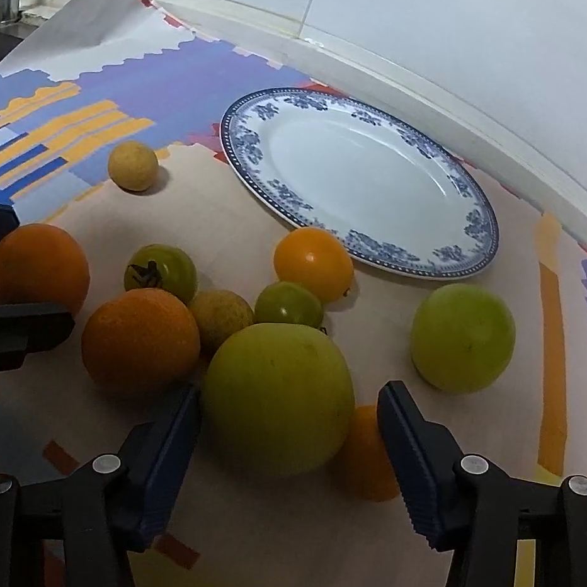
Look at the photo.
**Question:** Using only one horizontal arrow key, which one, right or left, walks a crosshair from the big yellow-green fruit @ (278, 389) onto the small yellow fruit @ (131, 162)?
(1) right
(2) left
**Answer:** 2

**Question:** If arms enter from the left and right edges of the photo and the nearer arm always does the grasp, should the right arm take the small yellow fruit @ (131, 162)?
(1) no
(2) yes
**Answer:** 1

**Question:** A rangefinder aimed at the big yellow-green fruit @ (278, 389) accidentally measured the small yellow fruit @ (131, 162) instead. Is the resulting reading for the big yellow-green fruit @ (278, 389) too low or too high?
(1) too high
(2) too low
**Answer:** 1

